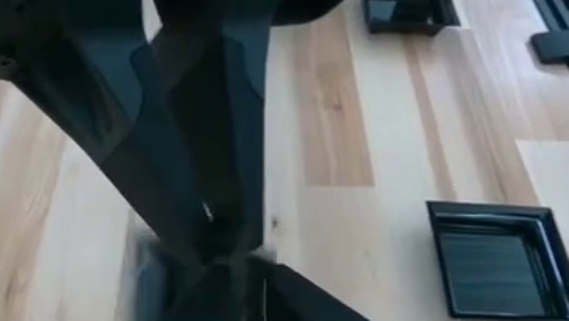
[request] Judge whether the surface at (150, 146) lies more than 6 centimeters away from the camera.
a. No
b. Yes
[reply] b
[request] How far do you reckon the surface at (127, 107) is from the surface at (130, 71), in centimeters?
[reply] 0.8 centimeters.
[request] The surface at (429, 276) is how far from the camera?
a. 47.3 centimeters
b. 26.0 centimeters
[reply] b
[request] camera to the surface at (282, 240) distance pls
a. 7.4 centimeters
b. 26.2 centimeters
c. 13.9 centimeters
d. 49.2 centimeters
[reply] b
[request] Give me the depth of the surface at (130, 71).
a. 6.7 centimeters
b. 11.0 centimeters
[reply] b
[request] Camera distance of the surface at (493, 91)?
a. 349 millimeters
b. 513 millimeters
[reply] a
